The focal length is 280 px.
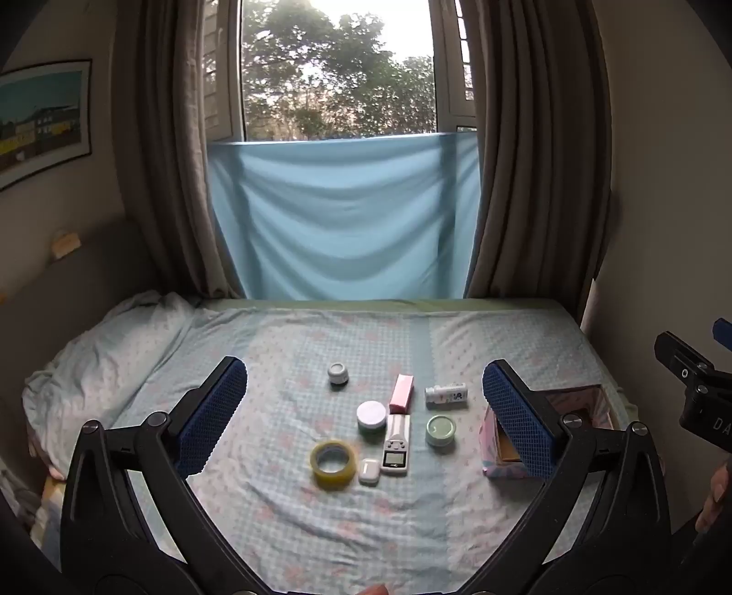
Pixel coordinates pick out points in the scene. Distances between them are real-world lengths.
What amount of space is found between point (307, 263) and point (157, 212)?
843 mm

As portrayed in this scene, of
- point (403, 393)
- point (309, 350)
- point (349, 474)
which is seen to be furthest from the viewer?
point (309, 350)

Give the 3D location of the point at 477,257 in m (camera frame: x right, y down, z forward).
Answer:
(0.450, -0.104, 1.073)

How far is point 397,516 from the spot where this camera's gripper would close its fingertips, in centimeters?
55.3

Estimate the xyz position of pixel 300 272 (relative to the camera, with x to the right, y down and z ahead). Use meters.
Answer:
(-0.309, -0.051, 1.319)

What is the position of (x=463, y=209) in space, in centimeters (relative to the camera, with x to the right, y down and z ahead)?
(41.3, -31.1, 112.3)

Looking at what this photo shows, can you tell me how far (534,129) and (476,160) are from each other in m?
0.296

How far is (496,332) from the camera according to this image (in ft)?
2.962

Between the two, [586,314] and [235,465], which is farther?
[586,314]

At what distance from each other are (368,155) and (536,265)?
0.829 meters

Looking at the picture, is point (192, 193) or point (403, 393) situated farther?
point (192, 193)

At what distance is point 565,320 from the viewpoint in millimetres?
888

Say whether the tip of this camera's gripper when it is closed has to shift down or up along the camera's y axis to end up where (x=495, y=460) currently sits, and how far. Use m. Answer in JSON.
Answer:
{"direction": "down", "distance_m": 0.322}

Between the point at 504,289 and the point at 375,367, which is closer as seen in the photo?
the point at 375,367

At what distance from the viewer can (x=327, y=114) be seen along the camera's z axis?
1.077 metres

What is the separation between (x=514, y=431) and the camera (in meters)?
0.084

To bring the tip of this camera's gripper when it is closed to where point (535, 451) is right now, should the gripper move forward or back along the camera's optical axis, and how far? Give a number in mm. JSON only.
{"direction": "back", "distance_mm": 62}

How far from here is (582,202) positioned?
84.1 cm

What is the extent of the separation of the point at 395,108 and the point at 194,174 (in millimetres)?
885

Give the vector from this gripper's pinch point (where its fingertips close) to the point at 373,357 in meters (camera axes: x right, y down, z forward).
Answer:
(0.025, 0.199, 0.743)

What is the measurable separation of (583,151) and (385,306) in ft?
3.380

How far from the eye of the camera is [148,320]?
93.8cm

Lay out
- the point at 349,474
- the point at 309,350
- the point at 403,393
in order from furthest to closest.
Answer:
the point at 309,350 → the point at 403,393 → the point at 349,474

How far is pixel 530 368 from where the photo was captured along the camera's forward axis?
0.738 m

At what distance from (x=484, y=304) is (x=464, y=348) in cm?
26.8

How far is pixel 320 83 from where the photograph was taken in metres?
1.021

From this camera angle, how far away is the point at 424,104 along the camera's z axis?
3.329 ft
